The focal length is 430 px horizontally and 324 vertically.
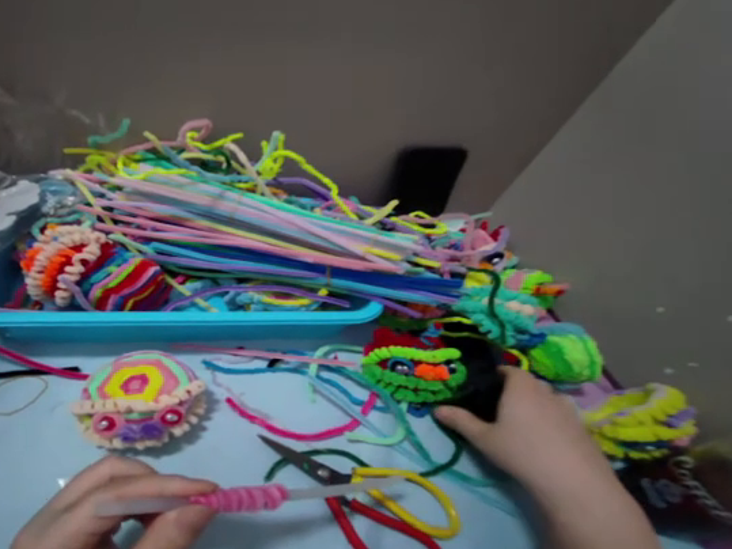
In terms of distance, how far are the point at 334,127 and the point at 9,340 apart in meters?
1.088

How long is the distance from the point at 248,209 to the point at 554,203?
1.226ft

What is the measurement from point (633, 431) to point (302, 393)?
26.8cm

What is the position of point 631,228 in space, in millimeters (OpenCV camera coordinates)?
(270, -63, 560)

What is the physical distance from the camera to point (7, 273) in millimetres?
320

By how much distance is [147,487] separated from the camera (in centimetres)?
16.4

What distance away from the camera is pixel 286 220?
15.84 inches

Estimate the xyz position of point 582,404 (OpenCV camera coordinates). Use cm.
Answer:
(20.1, 17.3, 48.3)

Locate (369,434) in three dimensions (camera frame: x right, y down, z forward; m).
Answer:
(-0.001, 0.178, 0.358)

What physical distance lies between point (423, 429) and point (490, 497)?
0.075 meters

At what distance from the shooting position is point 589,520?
10.75 inches

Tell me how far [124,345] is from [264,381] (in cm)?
13.7

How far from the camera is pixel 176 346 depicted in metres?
0.366

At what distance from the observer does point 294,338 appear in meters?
0.416

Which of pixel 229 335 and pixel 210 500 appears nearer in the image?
pixel 210 500

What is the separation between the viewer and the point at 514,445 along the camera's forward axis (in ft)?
1.056

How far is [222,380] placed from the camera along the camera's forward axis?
0.353 meters

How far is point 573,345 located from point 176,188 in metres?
0.421

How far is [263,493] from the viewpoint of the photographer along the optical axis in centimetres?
19.8
